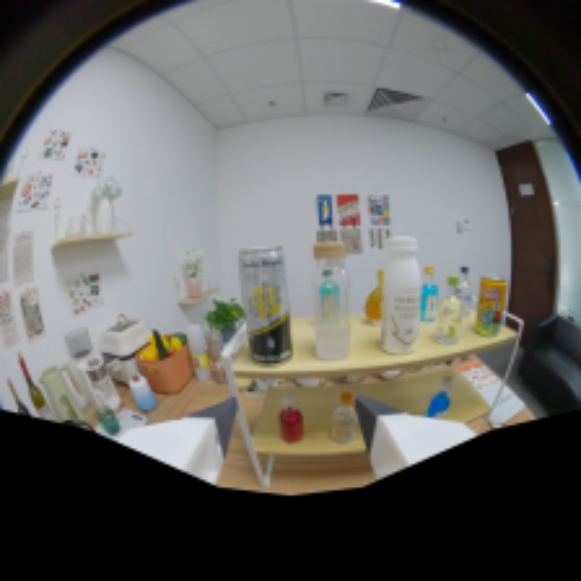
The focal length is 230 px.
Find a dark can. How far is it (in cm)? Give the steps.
Position in the image: (265, 307)
Endpoints: (245, 307), (286, 303)
Span in the image = sqrt((286 - 245)^2 + (307 - 303)^2) = 41 px
Physical span ≈ 4.8 cm
Depth = focal length * physical span / span in the image = 230 * 4.8 / 41 = 26.9 cm
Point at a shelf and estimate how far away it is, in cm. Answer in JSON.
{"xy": [390, 354], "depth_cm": 27.2}
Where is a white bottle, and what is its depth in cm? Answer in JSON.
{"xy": [400, 296], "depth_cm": 24.7}
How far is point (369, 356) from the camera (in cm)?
27.5
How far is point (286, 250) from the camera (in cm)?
206.7
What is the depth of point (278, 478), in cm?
37.1
